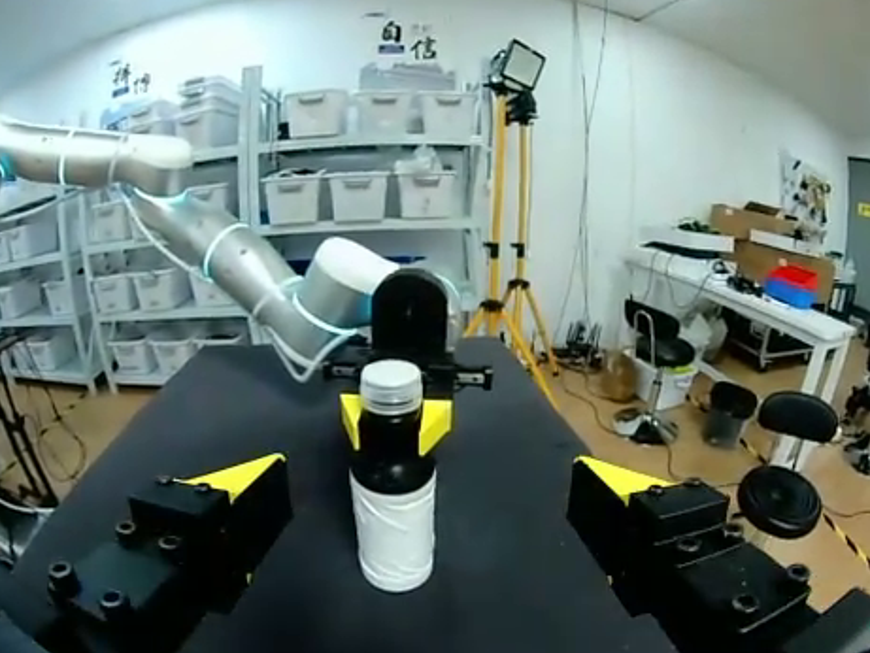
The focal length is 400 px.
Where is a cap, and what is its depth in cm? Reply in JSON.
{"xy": [393, 391], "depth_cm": 23.9}
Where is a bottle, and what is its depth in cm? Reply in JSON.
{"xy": [393, 480], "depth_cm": 24.7}
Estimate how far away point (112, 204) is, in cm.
154.7
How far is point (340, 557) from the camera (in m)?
0.323
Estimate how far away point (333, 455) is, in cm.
47.7
